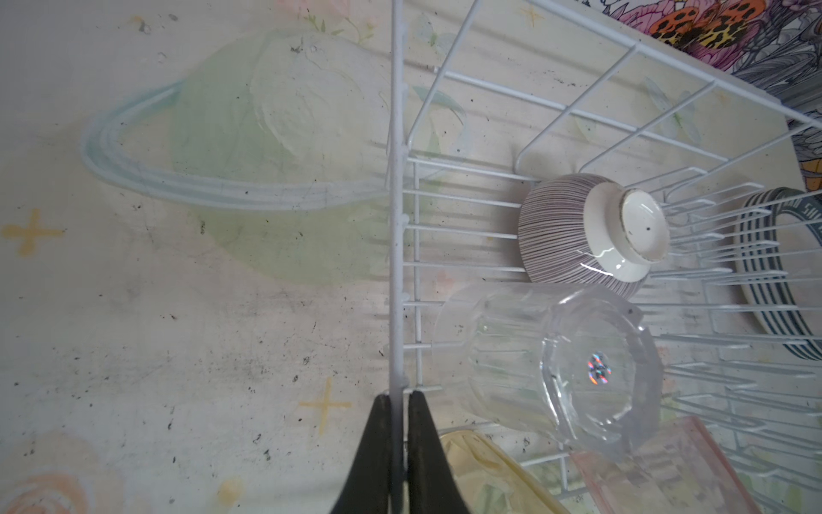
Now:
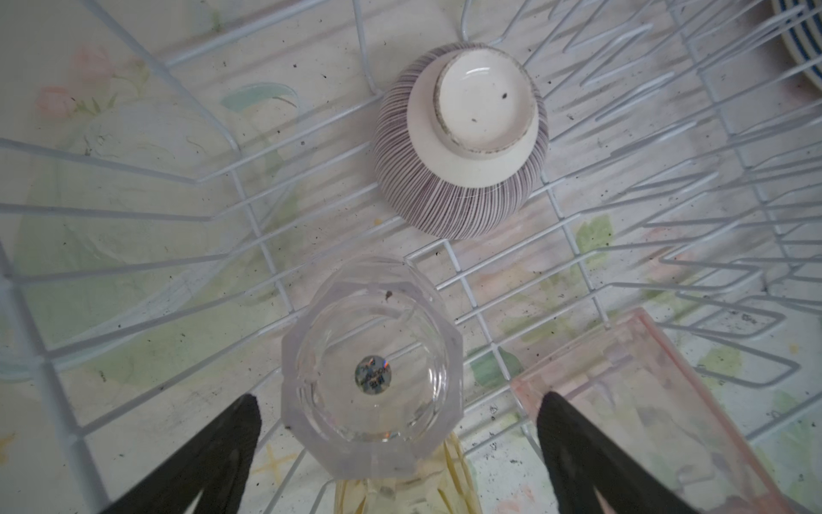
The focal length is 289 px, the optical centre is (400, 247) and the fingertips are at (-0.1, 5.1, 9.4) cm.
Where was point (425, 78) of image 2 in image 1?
[602, 189]
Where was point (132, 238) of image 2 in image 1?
[299, 131]
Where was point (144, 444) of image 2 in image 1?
[205, 319]
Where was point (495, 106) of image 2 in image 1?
[642, 232]
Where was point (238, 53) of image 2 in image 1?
[440, 66]
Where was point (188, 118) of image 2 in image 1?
[386, 80]
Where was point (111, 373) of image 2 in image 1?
[212, 229]
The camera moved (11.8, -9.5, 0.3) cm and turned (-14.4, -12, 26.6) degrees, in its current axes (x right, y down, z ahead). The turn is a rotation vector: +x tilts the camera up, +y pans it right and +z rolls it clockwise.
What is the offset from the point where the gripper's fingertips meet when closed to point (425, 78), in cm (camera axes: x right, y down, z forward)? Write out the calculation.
In image 1: (602, 189)
Lens distortion: small
Without the rotation = (602, 189) rotated by (14.4, 12, -26.6) degrees = (660, -49)
Disparity in x = 660 - 425 = 235 px
Pixels from centre = 660 - 400 = 260 px
Depth = (focal length * move right - pixels from centre * move ahead) / disparity = (289 * 11.8 - 260 * 0.3) / 235 = (3410.2 - 78) / 235 = 3332.2 / 235 = 14.2 cm
Right of the camera ≈ 1.2 cm
Down from the camera ≈ -7.8 cm
From the fingertips = (right, down, depth) - fingertips = (1.2, -7.8, 14.2) - (-0.1, 5.1, 9.4) = (1.3, -12.9, 4.8) cm
Would the fingertips close on that exact spot? no
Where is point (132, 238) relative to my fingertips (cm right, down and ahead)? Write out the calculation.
In image 1: (299, 131)
Lens distortion: small
Without the rotation = (299, 131) rotated by (14.4, 12, -26.6) degrees = (295, 100)
Disparity in x = 295 - 132 = 163 px
Pixels from centre = 295 - 400 = -105 px
Depth = (focal length * move right - pixels from centre * move ahead) / disparity = (289 * 11.8 - (-105) * 0.3) / 163 = (3410.2 - (-31.5)) / 163 = 3441.7 / 163 = 21.1 cm
Right of the camera = (x - centre x) * depth / focal length = (132 - 400) * 21.1 / 289 = -19.6 cm
Down from the camera = (y - centre y) * depth / focal length = (238 - 247) * 21.1 / 289 = -0.7 cm
From the fingertips = (right, down, depth) - fingertips = (-19.6, -0.7, 21.1) - (-0.1, 5.1, 9.4) = (-19.5, -5.8, 11.7) cm
Would the fingertips close on that exact spot? no
